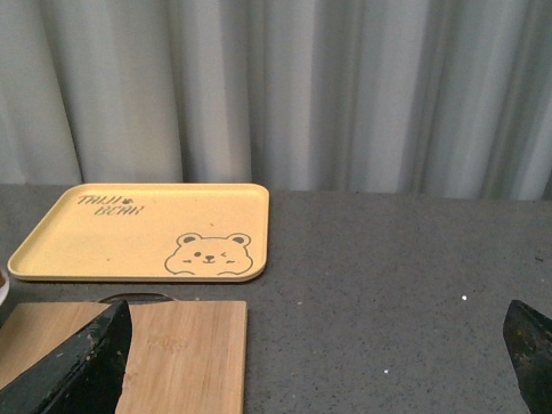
depth to the spot at pixel (278,115) (millimetres) ... 690
point-to-point distance the spot at pixel (517,289)–the spot at pixel (374,137) (millimetres) ... 294
depth reading for the spot at pixel (383,17) (millimetres) ... 615
